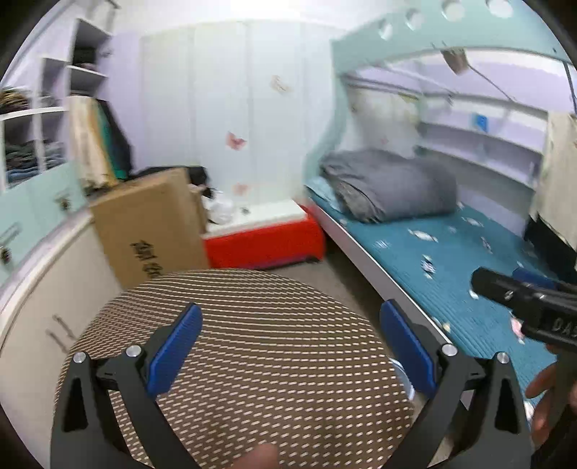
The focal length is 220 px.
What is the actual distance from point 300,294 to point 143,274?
2.911 feet

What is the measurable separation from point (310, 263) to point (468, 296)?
3.679ft

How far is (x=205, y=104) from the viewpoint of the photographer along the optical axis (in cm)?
119.6

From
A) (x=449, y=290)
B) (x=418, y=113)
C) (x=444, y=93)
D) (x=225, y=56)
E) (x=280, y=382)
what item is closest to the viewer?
(x=280, y=382)

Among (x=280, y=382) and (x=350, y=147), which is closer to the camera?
(x=280, y=382)

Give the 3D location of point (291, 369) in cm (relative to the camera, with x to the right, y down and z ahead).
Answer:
(0.2, 16.5, 25.2)

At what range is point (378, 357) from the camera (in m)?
0.25

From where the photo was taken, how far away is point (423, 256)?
0.89 m

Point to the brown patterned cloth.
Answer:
[252, 343]

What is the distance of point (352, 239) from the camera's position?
1.11 m

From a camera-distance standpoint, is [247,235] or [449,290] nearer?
[449,290]

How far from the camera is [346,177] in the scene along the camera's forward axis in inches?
49.97

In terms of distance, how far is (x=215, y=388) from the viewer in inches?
8.96

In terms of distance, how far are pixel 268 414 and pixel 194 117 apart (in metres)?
1.57

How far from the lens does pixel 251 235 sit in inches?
53.11

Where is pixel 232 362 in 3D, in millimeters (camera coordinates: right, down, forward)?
(-78, 165, 264)

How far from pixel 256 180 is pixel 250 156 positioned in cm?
18.0

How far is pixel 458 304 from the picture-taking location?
24.01 inches
